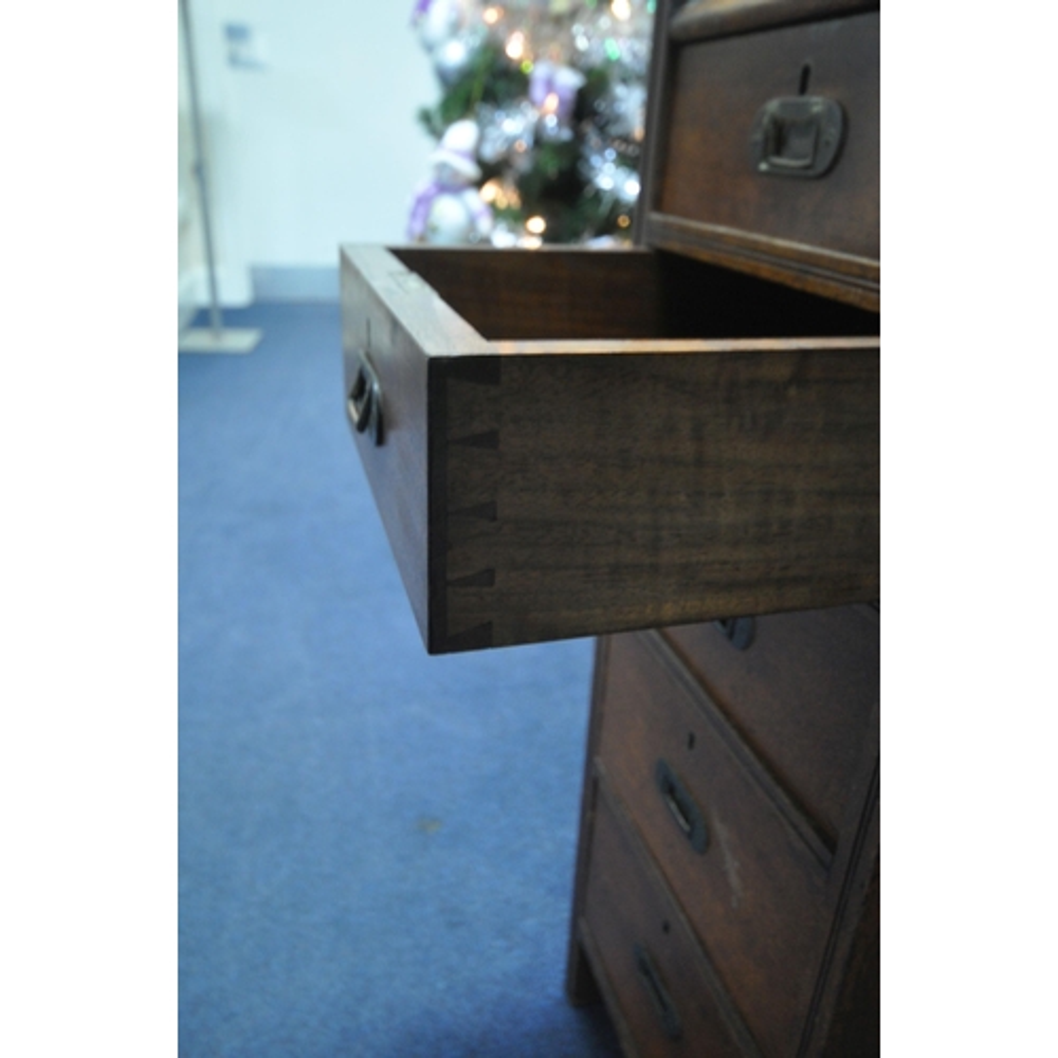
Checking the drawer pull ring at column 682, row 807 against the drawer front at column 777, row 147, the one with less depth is the drawer front.
